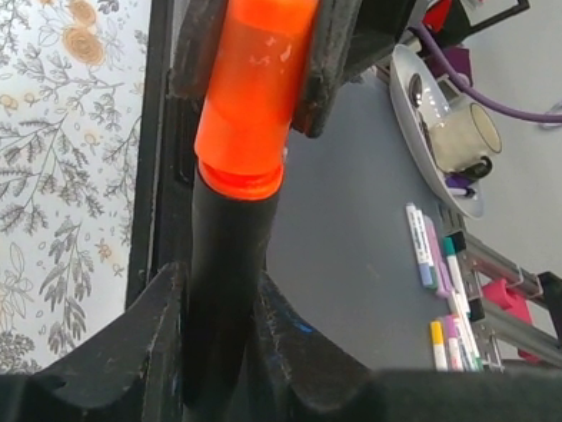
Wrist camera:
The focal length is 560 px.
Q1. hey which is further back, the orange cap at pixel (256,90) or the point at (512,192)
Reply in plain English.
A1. the point at (512,192)

